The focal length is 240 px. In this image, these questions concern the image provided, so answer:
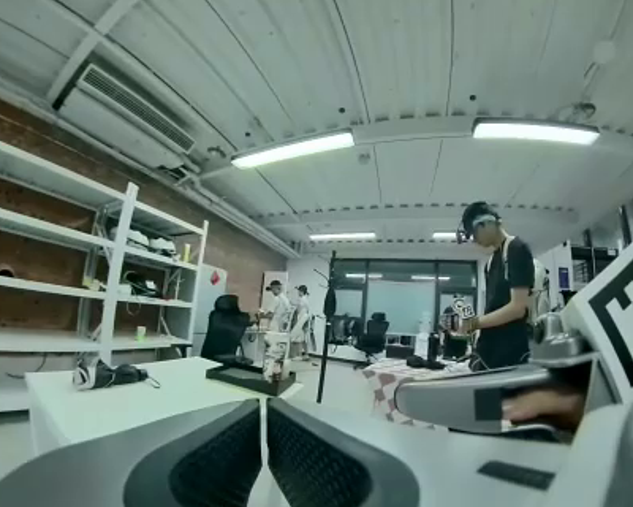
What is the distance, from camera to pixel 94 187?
1.292m

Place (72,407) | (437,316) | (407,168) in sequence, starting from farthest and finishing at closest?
(437,316) > (407,168) > (72,407)

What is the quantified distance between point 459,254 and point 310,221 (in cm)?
352.5

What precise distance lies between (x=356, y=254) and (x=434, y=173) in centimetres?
314.7

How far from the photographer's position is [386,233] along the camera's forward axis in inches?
207.63

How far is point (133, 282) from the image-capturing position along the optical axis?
5.805ft

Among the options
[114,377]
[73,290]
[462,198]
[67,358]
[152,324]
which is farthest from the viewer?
[462,198]

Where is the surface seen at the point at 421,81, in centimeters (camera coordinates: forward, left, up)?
(173.7, -89.3, 137.1)

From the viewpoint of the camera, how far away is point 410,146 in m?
2.558

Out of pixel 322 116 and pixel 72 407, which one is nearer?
pixel 72 407

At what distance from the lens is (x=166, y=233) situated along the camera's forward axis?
255.6 centimetres

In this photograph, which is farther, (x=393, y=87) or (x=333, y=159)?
(x=333, y=159)

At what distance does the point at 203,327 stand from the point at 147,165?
2026 mm

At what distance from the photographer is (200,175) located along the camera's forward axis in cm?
273.5

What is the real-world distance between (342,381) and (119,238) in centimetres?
367.3

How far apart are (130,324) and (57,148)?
78.50 inches

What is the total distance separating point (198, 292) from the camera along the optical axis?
2440 mm

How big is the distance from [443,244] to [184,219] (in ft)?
17.472

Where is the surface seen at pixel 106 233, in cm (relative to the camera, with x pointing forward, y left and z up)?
(175.7, 198.6, 25.1)

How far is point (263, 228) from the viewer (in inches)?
167.80

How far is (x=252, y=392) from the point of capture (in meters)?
0.701

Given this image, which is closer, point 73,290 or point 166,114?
point 73,290

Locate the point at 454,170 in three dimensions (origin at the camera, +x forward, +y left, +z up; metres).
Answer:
(2.850, -1.723, 1.029)
